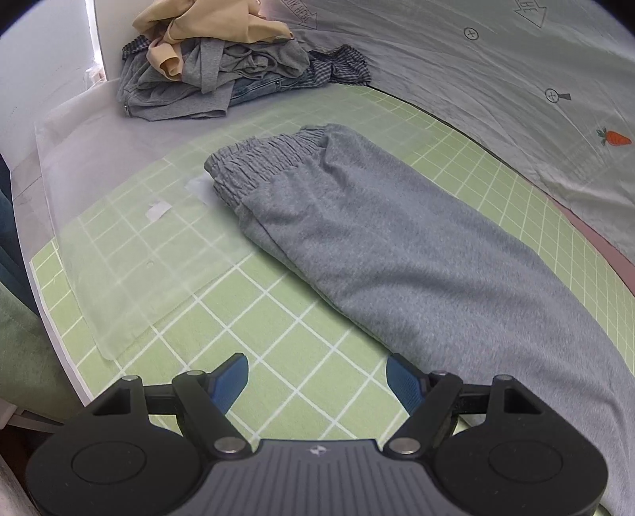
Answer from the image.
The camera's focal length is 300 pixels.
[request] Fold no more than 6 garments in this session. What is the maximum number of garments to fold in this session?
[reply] The maximum is 6 garments.
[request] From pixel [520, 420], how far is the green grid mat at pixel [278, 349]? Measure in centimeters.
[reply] 19.3 centimetres
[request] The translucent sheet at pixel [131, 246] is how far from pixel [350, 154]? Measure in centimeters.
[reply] 27.2 centimetres
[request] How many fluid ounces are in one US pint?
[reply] 16 fluid ounces
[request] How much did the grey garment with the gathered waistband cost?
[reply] The photo can't tell us what it cost.
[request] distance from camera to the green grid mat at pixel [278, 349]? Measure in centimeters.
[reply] 23.4 centimetres
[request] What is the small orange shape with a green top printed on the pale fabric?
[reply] It is a carrot.
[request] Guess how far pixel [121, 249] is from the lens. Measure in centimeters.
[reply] 25.7 centimetres
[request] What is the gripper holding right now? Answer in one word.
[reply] Nothing
